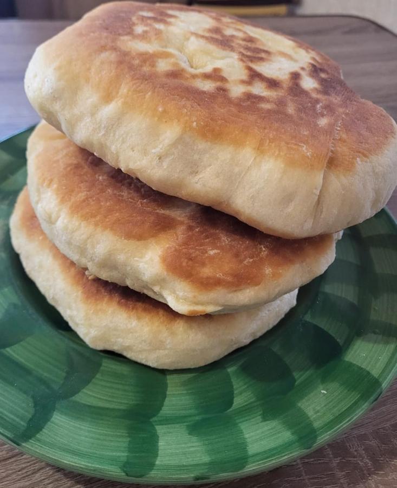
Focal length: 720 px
Estimate depth: the flatbread located at (160,235). In cm, please.
34.9

Tell me the distance between the flatbread located at (160,235) and the spot at pixel (385,328). In cm, please.
12.7

the camera and the spot at pixel (385,328) less than 20 cm apart? Yes or no?
no

The spot at pixel (347,202) — depth (cm)?
33.9

